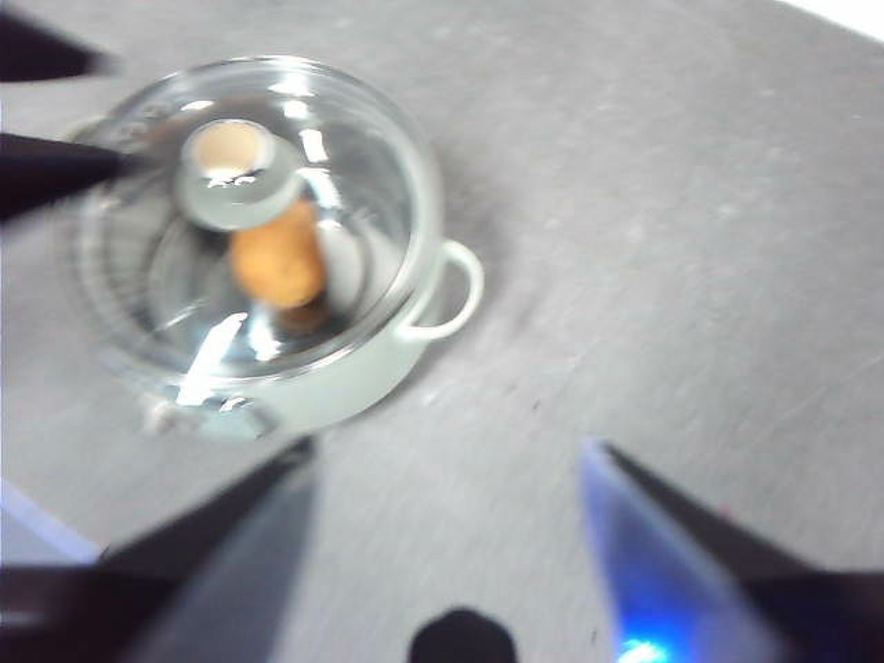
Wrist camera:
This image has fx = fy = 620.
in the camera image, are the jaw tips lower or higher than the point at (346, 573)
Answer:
higher
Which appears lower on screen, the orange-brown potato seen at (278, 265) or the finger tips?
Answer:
the finger tips
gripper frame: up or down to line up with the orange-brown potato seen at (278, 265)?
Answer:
down
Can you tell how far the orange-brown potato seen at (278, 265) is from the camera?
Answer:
~0.424 metres
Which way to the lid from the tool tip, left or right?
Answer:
left
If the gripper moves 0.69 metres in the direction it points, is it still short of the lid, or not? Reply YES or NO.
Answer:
NO
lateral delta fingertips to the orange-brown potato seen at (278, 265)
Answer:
left by 0.118 metres
